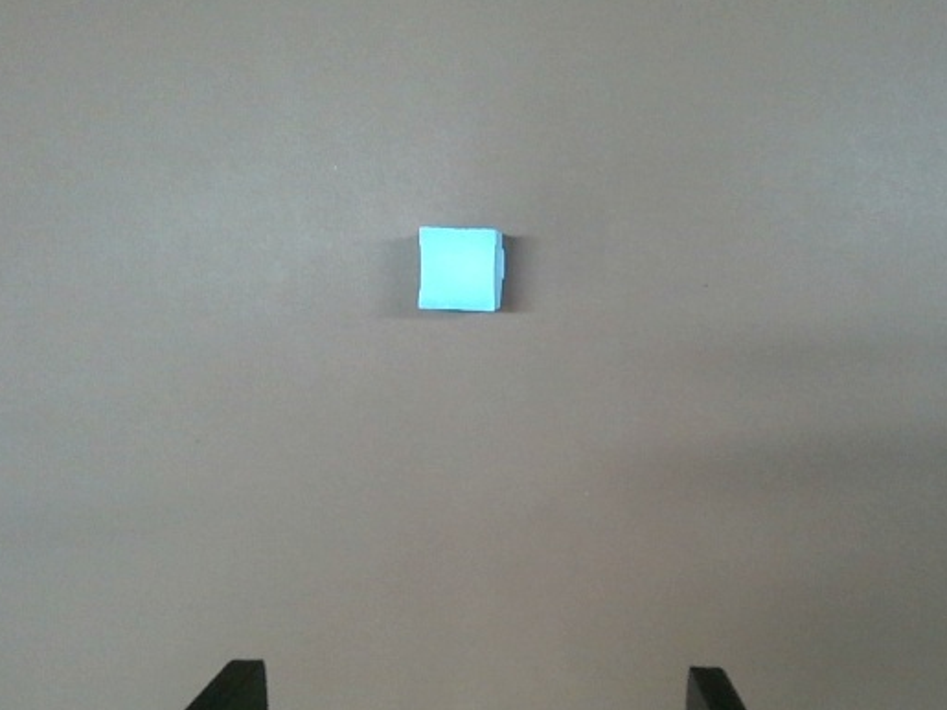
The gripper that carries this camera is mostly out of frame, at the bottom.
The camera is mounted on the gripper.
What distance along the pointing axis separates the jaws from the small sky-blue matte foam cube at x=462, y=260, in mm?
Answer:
391 millimeters
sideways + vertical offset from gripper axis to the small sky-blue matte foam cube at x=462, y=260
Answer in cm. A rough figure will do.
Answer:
4 centimeters left, then 16 centimeters up
